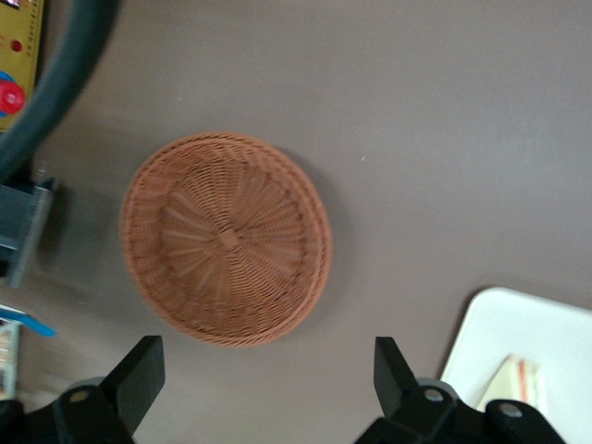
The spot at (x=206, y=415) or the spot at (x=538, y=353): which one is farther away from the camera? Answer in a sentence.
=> Of the spot at (x=206, y=415) and the spot at (x=538, y=353), the more distant from the viewpoint is the spot at (x=206, y=415).
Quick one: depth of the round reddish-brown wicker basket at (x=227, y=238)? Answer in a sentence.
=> Along the camera's viewing axis, the round reddish-brown wicker basket at (x=227, y=238) is 51.4 centimetres out.
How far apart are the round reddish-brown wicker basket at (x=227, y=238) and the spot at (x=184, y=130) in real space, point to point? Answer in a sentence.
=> In the real scene, the round reddish-brown wicker basket at (x=227, y=238) and the spot at (x=184, y=130) are separated by 16.3 centimetres, point to point.
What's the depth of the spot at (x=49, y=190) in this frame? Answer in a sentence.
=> Judging by eye, the spot at (x=49, y=190) is 47.8 centimetres from the camera.
